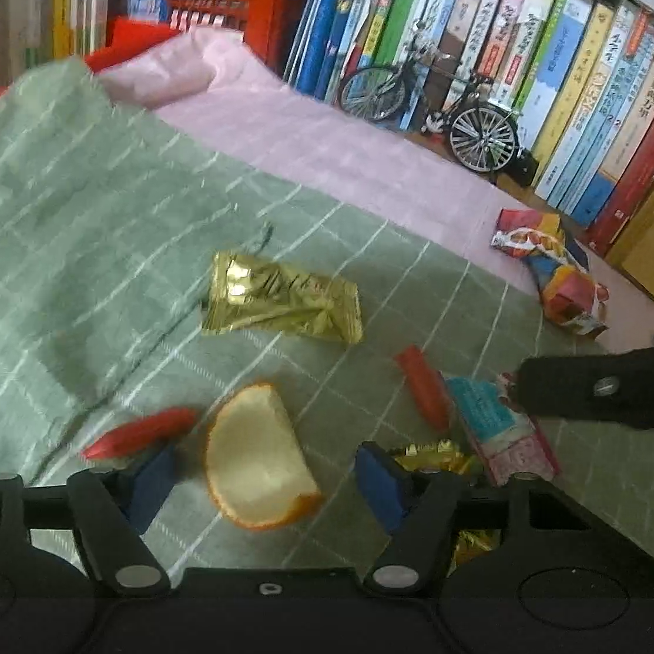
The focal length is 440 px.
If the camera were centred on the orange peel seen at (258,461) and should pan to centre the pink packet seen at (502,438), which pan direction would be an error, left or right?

left

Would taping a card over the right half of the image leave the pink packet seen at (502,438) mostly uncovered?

no

